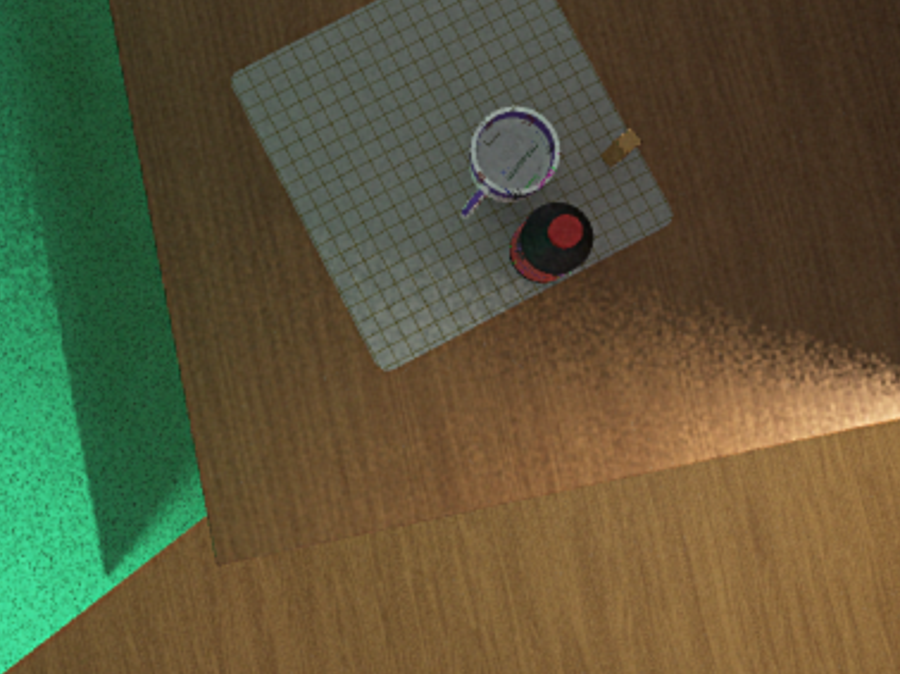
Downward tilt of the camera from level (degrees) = 87
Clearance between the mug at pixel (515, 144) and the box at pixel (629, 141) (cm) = 5.7
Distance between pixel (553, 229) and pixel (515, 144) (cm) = 20.2
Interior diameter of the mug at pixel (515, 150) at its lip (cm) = 8.1
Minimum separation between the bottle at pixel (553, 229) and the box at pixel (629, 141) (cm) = 8.3
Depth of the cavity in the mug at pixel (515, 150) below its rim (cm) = 7.4
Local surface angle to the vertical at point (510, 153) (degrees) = 90
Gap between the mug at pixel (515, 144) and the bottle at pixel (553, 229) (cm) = 2.0
